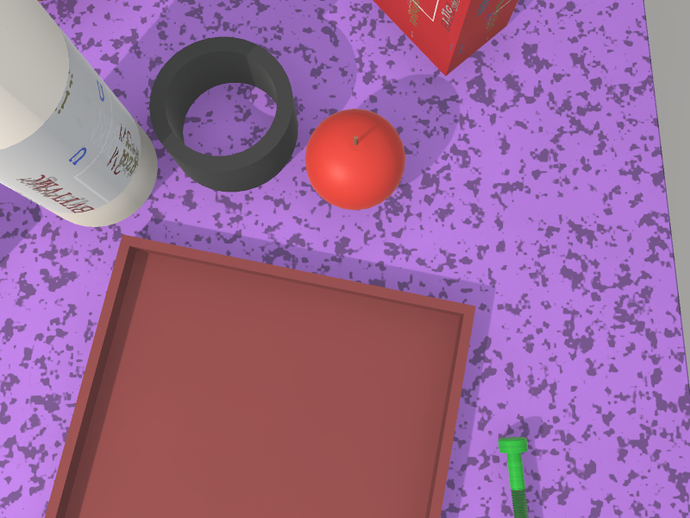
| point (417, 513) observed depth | 43 centimetres |
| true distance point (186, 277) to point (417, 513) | 23 centimetres |
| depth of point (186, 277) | 46 centimetres |
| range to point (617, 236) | 47 centimetres |
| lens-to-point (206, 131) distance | 48 centimetres |
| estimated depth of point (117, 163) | 40 centimetres |
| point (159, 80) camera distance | 44 centimetres |
